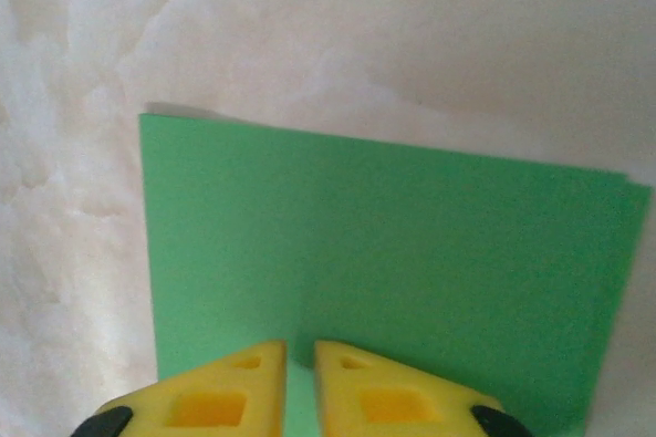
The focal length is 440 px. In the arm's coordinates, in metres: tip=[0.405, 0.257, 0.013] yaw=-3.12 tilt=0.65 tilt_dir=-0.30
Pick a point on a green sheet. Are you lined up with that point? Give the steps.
Green sheet: pixel (472, 269)
Spot straight below the gripper: (310, 356)
Gap right in the image ≈ 0.031 m
Gap up in the image ≈ 0.028 m
Image right, in the arm's axes = (cos(yaw), sin(yaw)) = (cos(-3.12), sin(-3.12)) = (-1.000, -0.022)
Image up, in the arm's axes = (-sin(yaw), cos(yaw)) = (0.022, -1.000)
Move = gap right * image right + gap up * image up = 0.031 * (-1.000, -0.022) + 0.028 * (0.022, -1.000) = (-0.030, -0.029) m
Goal = tip + move = (0.405, 0.257) + (-0.030, -0.029) = (0.375, 0.228) m
Length of the move = sqrt((-0.030)^2 + (-0.029)^2) = 0.042 m
Lined up (within 0.02 m)? 0.042 >= 0.02, so no
